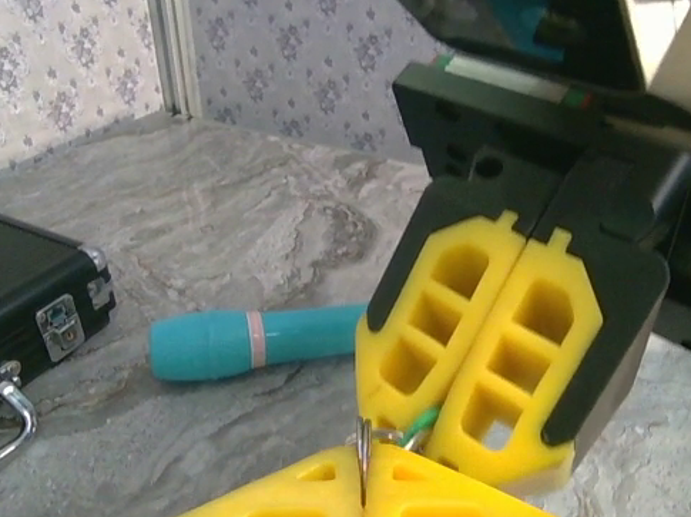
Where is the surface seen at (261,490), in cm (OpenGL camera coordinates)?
(-1.1, -3.1, -7.4)

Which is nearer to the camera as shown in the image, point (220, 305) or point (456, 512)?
point (456, 512)

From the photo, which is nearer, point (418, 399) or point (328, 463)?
point (328, 463)

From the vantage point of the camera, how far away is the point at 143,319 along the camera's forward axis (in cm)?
41.9

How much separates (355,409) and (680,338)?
0.24 metres

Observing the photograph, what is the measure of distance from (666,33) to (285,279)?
39.9 cm

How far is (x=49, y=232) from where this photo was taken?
39.8cm

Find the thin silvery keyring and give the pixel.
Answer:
(362,443)

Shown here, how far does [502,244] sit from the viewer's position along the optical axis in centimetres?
11.4

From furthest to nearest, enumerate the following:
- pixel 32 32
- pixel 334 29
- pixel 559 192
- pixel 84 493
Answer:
pixel 334 29
pixel 32 32
pixel 84 493
pixel 559 192

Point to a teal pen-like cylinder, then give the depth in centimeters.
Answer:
[252,342], 35.3 centimeters

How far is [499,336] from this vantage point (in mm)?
109

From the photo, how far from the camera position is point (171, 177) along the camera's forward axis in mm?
623

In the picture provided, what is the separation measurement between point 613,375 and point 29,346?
13.69 inches

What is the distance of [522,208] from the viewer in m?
0.12

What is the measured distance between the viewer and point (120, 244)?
0.51m

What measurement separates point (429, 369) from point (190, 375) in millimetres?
261

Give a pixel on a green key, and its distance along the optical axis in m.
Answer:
(419, 422), 0.113 m

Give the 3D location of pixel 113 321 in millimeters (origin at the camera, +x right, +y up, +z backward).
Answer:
(-173, -47, -417)

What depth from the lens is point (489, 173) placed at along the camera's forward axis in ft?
0.42
